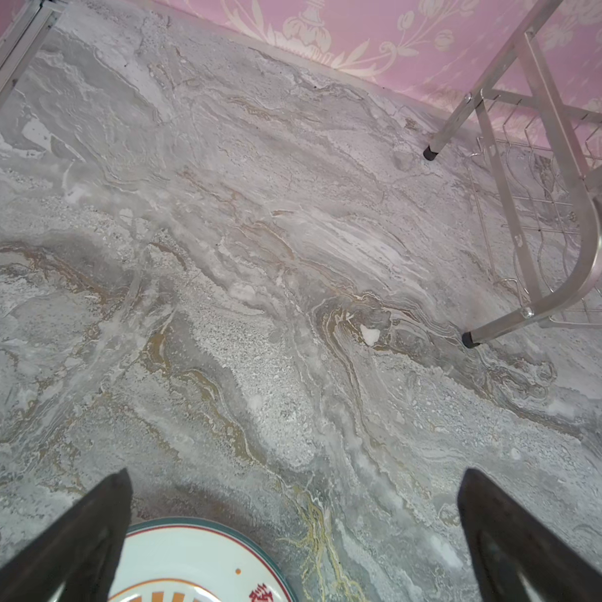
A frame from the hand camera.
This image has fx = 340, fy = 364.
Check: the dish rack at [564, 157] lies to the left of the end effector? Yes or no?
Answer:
no
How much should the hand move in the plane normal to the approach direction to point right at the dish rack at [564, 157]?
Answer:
right: 0.211 m; up: 0.059 m
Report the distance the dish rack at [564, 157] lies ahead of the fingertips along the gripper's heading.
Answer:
around 0.213 m
